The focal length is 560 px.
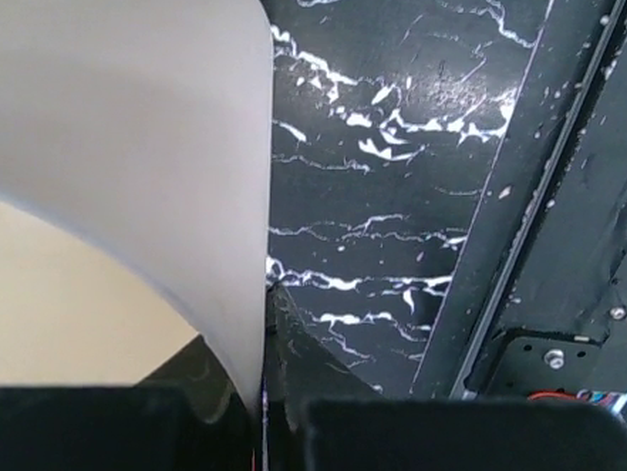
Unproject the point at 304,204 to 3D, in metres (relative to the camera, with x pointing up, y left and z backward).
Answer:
(0.021, 0.006, -0.366)

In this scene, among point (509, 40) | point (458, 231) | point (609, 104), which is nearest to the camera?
point (509, 40)

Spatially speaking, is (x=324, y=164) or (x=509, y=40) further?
(x=324, y=164)

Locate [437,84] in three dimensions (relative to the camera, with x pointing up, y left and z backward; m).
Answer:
(0.087, -0.071, -0.323)

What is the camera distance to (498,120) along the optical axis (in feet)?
1.099

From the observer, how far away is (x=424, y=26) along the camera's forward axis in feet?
0.998

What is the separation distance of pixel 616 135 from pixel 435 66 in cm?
11.9

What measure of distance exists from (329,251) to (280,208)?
0.156 ft

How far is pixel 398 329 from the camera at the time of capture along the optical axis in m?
0.427

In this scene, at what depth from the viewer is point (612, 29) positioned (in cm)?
31.2

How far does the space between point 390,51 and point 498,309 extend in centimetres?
21.0

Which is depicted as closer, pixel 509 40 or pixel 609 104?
pixel 509 40

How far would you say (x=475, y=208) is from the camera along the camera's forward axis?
369mm

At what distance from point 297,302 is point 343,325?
0.041 meters

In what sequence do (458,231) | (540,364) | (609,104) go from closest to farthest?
(609,104) → (458,231) → (540,364)

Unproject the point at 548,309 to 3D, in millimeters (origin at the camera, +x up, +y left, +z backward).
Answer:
(-53, -167, -413)

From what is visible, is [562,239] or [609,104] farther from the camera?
[562,239]

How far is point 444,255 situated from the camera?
38.9cm

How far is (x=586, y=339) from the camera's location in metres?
0.424

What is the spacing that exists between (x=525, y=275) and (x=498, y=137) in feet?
0.364

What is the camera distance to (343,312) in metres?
0.418

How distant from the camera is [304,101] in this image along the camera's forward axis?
32.7cm

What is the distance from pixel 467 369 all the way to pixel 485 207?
0.149m
